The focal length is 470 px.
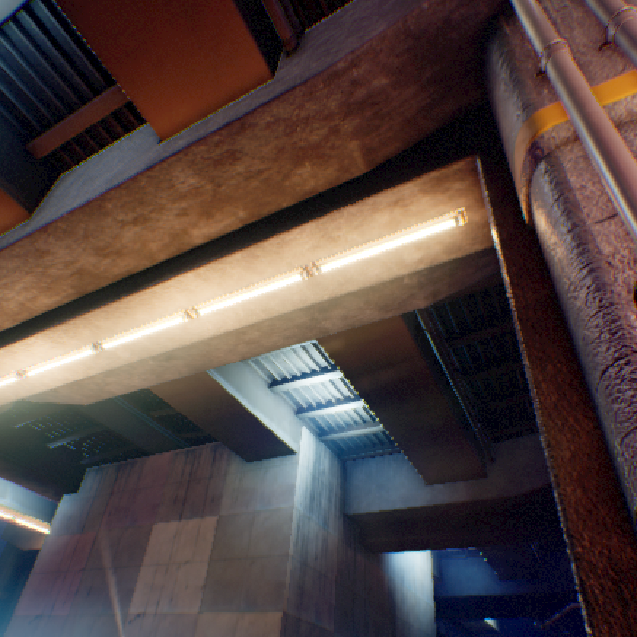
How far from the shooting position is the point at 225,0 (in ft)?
21.2

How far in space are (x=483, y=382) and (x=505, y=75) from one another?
10932 millimetres

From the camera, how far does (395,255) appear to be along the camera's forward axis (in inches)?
287

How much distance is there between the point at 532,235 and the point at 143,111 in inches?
237

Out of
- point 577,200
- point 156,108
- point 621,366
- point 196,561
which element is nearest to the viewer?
point 621,366

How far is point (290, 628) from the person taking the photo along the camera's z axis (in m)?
12.2

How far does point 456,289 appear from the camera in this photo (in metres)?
8.74

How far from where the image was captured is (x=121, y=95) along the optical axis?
8.66m

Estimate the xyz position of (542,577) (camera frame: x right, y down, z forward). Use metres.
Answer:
(12.27, 14.24, 24.00)

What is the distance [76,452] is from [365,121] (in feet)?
64.9

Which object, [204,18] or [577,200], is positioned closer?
[577,200]

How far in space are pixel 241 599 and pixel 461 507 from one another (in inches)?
317

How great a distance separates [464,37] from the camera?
20.3ft

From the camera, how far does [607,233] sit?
130 inches

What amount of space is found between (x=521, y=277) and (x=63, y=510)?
71.1 ft

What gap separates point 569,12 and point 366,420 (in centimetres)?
1329

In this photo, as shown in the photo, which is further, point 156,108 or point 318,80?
point 156,108

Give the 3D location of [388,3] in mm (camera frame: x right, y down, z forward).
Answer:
(905, -4017, 6602)

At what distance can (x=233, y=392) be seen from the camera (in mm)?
13185

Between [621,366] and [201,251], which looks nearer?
[621,366]

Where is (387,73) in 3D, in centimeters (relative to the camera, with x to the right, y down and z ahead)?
(86, -303, 631)

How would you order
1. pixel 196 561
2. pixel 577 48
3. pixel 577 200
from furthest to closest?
pixel 196 561
pixel 577 48
pixel 577 200

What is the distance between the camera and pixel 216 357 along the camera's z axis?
34.5 feet
